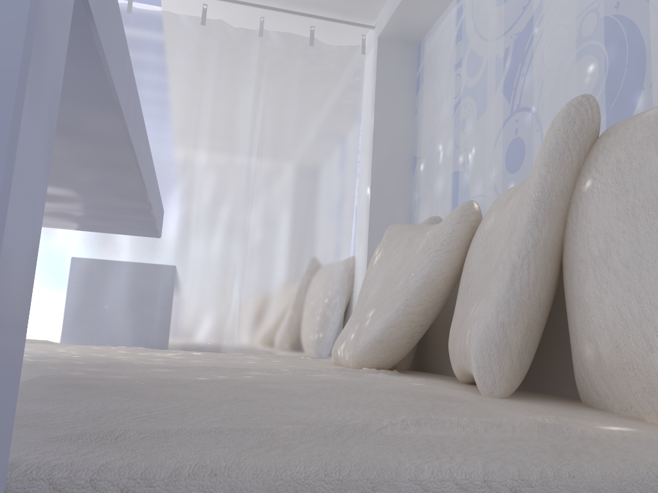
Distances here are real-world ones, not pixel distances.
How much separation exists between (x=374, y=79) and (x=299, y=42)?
0.39m

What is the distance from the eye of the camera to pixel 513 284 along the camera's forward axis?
3.03 feet

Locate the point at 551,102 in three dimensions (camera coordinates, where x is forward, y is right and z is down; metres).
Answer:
(1.60, 0.62, -0.40)

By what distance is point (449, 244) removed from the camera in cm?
140

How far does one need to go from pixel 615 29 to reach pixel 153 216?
116 cm

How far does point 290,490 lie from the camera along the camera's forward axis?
35 centimetres

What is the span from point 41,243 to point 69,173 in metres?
1.69

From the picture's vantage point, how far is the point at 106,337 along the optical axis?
2264 mm

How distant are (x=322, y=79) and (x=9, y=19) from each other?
2.48 metres

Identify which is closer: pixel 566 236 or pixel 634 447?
pixel 634 447

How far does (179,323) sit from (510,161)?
4.76 ft

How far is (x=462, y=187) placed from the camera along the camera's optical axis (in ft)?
6.86

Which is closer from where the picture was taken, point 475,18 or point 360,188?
point 475,18

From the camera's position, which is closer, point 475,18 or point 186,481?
point 186,481

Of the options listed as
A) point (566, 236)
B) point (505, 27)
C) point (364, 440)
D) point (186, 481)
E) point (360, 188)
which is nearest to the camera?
point (186, 481)

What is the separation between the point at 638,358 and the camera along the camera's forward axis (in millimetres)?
712

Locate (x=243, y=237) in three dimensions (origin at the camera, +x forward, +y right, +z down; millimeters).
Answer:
(2451, -366, -40)

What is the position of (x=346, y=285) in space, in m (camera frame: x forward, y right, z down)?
(2.51, 0.08, 0.17)

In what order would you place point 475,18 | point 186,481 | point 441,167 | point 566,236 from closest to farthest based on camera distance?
point 186,481, point 566,236, point 475,18, point 441,167

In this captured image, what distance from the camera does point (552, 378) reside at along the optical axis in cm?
115

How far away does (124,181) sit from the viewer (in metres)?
0.81

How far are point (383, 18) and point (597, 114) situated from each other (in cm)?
183

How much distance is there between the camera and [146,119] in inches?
95.5
